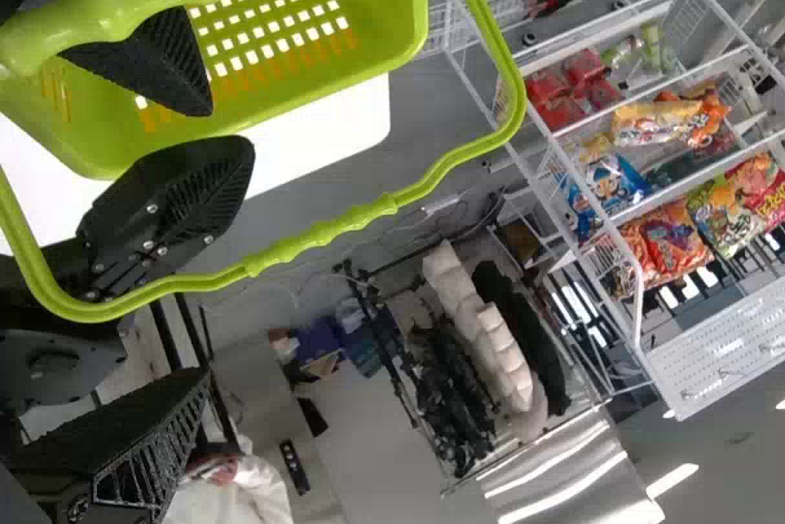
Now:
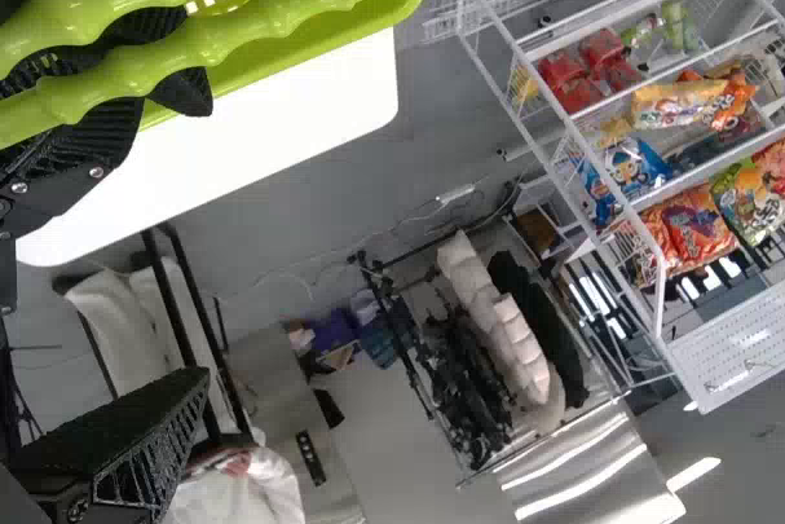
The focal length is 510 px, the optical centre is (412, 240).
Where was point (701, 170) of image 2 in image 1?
[677, 186]
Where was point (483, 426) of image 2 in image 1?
[466, 434]
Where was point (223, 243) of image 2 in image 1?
[209, 252]
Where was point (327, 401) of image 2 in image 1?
[311, 410]
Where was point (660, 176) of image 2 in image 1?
[638, 192]
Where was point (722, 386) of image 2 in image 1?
[697, 394]
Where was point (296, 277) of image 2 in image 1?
[282, 286]
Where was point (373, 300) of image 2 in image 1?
[358, 309]
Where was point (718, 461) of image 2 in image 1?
[696, 467]
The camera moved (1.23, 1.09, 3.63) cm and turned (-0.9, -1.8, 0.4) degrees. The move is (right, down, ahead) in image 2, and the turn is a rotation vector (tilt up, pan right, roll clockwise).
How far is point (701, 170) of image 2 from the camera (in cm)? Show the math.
In image 1: (677, 186)
Lens distortion: small
Corrected for the turn = (677, 186) rotated by (0.9, 1.8, -0.4) degrees = (698, 175)
Shift in y = 175 - 170 = 5 px, too small to triangulate
Depth by eye ≈ 127.2 cm
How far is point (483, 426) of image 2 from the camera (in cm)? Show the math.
In image 1: (466, 434)
Lens distortion: small
Corrected for the turn = (466, 434) rotated by (0.9, 1.8, -0.4) degrees = (483, 425)
Shift in y = 425 - 426 = -1 px, too small to triangulate
Depth by eye ≈ 294.2 cm
